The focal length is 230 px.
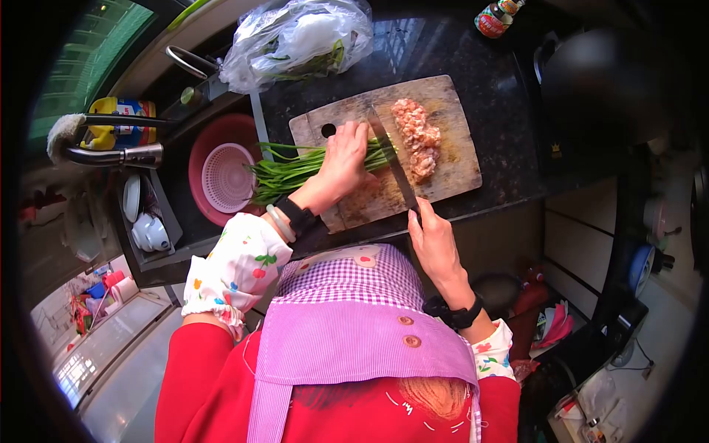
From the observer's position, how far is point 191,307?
0.624 ft

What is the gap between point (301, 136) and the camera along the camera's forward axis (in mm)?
411

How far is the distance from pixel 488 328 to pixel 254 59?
0.639 metres

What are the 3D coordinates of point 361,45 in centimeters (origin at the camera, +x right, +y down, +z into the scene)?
(-0.4, -31.0, 31.2)

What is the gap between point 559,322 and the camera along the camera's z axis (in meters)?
0.746

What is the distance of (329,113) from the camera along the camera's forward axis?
15.75 inches

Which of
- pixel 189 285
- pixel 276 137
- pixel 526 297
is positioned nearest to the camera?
pixel 189 285

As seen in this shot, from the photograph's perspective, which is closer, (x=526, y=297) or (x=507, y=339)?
(x=507, y=339)

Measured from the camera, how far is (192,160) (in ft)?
1.719

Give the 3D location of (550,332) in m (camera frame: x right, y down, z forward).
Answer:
(0.965, 0.580, 0.759)

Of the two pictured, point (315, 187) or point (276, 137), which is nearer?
point (315, 187)

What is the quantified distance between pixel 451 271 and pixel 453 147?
0.822 feet

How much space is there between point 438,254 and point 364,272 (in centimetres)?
12.3

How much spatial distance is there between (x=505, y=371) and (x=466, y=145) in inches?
16.60

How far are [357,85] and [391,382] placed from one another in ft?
1.592

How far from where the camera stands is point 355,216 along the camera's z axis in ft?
1.479

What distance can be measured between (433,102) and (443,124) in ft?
0.157

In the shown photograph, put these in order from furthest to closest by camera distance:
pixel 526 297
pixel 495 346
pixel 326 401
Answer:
pixel 526 297 → pixel 495 346 → pixel 326 401

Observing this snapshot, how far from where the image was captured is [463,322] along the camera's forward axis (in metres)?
0.297

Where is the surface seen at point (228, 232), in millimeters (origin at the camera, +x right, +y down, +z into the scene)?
(-176, 16, 258)

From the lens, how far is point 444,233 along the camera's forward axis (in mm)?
309

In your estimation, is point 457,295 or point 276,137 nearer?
point 457,295

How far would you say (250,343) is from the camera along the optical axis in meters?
0.167
